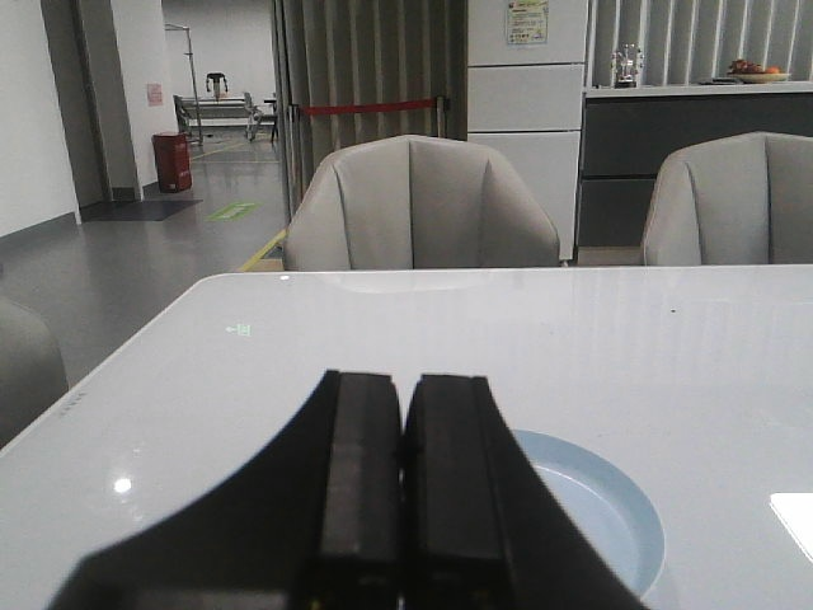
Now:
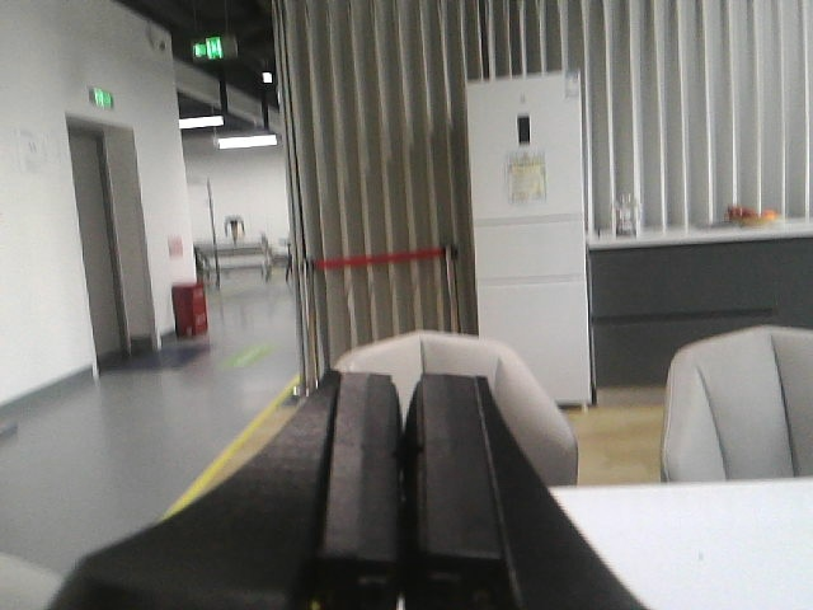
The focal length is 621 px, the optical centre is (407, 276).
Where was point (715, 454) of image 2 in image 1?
[694, 249]
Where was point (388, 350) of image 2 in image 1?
[373, 149]
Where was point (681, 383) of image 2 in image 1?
[670, 181]
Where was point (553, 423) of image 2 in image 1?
[538, 221]
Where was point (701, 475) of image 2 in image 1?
[680, 264]
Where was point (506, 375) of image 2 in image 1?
[493, 175]
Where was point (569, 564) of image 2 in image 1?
on the gripper
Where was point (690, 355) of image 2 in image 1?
[682, 155]
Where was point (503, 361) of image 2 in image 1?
[492, 163]
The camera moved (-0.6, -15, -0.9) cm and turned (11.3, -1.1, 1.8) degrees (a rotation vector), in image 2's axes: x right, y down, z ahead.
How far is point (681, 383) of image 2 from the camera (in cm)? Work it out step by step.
Match in image 1: (670, 181)
Lens distortion: small
Without the rotation = (670, 181) rotated by (-11.3, 1.1, -1.8) degrees = (680, 296)
Shift in y = 296 - 383 = -87 px
Pixels from centre = 296 - 276 = 20 px
Depth = (focal length * move down - pixels from centre * move ahead) / shift = (621 * (-15) - 20 * (-0.9)) / (-87) = (-9315 - (-18)) / (-87) = -9297 / (-87) = 106.9 cm
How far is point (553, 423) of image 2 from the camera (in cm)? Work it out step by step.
Match in image 1: (538, 221)
Lens distortion: small
Without the rotation = (538, 221) rotated by (-11.3, 1.1, -1.8) degrees = (551, 340)
Shift in y = 340 - 423 = -83 px
Pixels from centre = 340 - 276 = 64 px
Depth = (focal length * move down - pixels from centre * move ahead) / shift = (621 * (-15) - 64 * (-0.9)) / (-83) = (-9315 - (-57.6)) / (-83) = -9257.4 / (-83) = 111.5 cm
